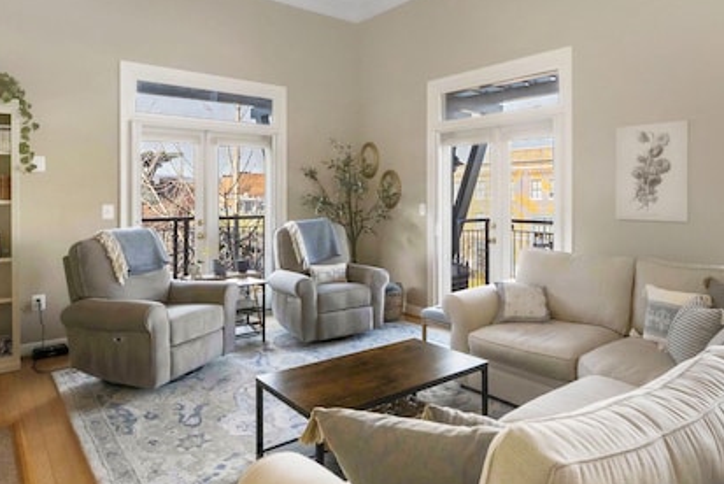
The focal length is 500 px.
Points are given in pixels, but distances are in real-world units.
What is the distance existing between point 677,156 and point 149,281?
3968 millimetres

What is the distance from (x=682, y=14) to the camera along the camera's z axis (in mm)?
3165

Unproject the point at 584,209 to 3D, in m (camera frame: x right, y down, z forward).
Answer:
(1.80, -0.27, 3.88)

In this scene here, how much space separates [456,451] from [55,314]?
14.4 ft

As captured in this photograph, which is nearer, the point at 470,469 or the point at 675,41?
the point at 470,469

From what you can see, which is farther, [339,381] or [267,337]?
[267,337]

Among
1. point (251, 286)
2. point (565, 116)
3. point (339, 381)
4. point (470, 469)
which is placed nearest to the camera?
point (470, 469)

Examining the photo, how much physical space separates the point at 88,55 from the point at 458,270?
3939 mm

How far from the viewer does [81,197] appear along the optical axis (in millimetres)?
4431

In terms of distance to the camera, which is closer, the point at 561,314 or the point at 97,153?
the point at 561,314

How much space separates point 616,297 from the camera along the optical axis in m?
3.19

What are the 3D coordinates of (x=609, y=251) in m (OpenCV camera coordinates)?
(1.93, 0.07, 3.76)

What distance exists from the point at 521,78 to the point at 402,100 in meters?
1.55

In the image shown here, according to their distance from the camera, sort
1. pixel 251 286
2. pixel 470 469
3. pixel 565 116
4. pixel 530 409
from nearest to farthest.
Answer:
1. pixel 470 469
2. pixel 530 409
3. pixel 565 116
4. pixel 251 286

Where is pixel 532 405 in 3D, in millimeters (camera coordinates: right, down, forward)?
(715, 674, 2108)

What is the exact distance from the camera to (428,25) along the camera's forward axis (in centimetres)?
506

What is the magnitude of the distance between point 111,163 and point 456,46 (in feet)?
11.1

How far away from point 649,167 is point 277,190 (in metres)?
3.66

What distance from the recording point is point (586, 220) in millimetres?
3882

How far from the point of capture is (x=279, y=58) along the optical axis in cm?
541

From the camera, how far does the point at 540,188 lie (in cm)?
433

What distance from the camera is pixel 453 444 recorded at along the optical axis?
3.19 ft

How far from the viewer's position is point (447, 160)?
5124 mm
